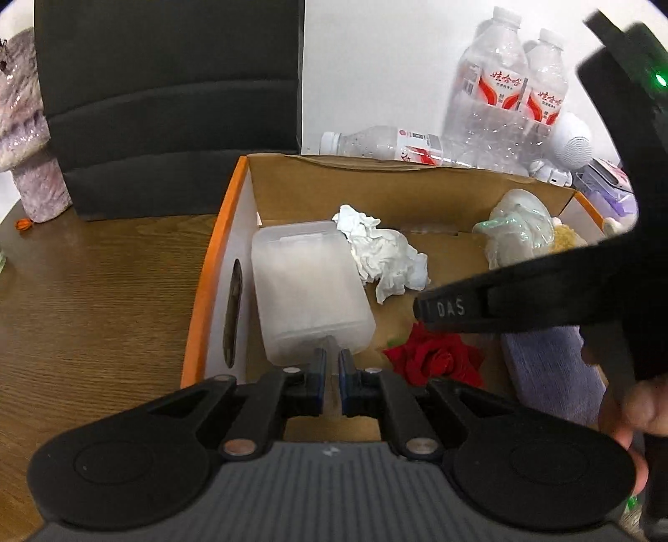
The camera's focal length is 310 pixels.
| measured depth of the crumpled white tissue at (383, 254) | 0.204 metres. |
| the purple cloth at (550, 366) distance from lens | 0.150 metres. |
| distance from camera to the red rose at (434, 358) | 0.157 metres. |
